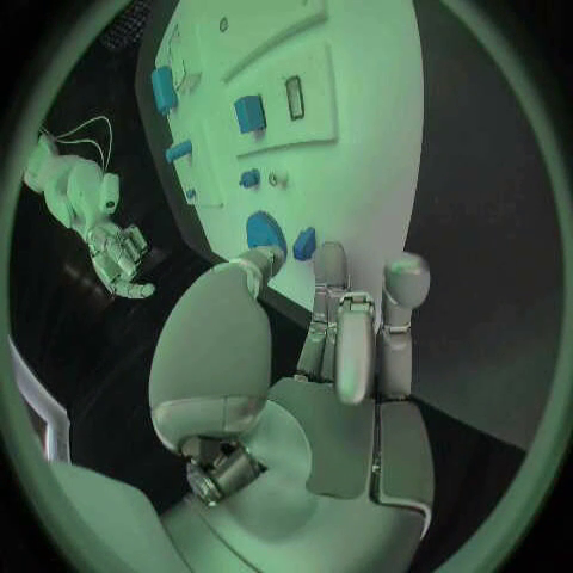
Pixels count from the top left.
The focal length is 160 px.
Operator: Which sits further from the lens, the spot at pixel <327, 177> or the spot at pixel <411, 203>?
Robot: The spot at pixel <327, 177>
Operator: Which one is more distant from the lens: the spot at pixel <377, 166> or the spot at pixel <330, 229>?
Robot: The spot at pixel <330, 229>
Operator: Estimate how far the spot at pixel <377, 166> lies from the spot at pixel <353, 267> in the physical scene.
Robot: 7.2 cm
